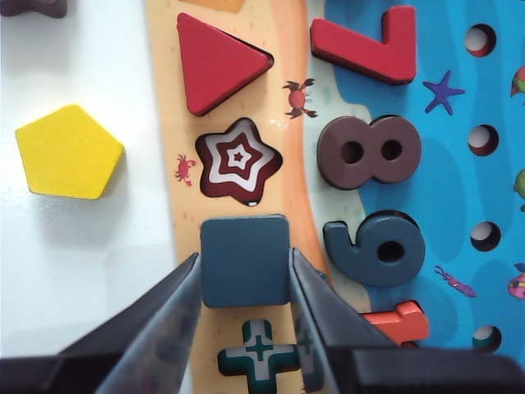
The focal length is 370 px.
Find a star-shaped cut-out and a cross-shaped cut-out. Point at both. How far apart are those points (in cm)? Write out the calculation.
Star-shaped cut-out: pixel (238, 160), depth ≈ 15.2 cm
Cross-shaped cut-out: pixel (260, 351), depth ≈ 15.8 cm
Gap in the image plane ≈ 8.1 cm
Depth gap = 15.8 − 15.2 = 0.6 cm
Total distance = √(gap in the image plane² + depth gap²) = √(8.1² + 0.6²) = 8.1 cm
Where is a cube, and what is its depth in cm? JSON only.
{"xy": [244, 260], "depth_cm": 13.2}
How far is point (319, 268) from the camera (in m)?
0.153
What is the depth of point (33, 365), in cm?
6.1
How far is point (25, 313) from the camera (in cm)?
14.4
